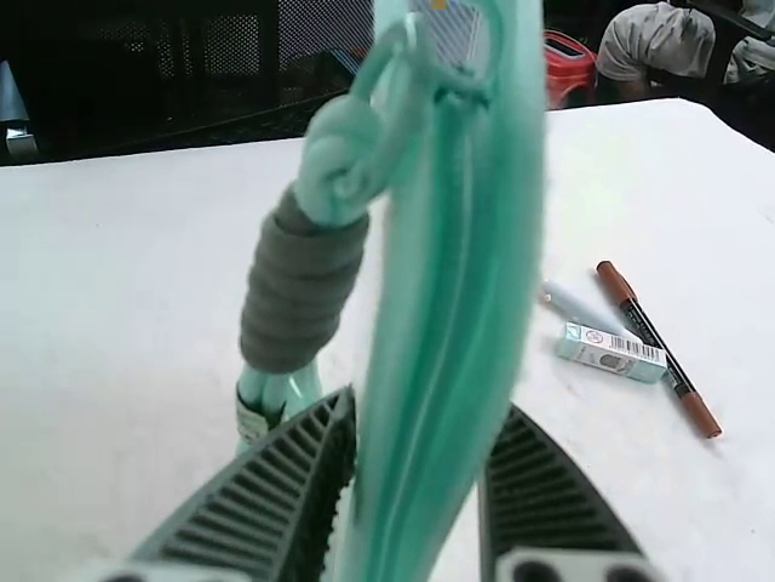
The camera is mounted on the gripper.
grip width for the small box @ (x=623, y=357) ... 2 centimetres
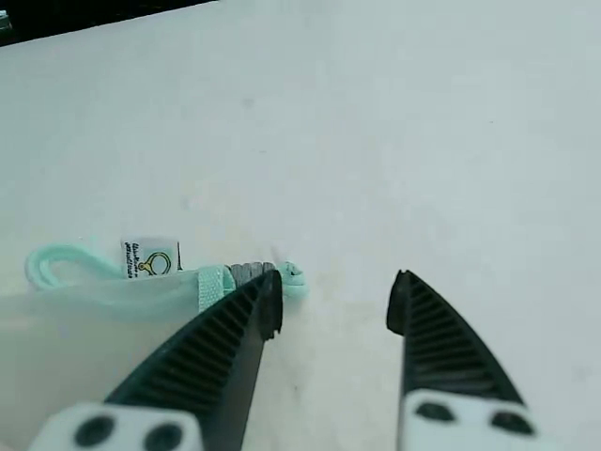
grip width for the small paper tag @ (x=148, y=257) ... 3 centimetres
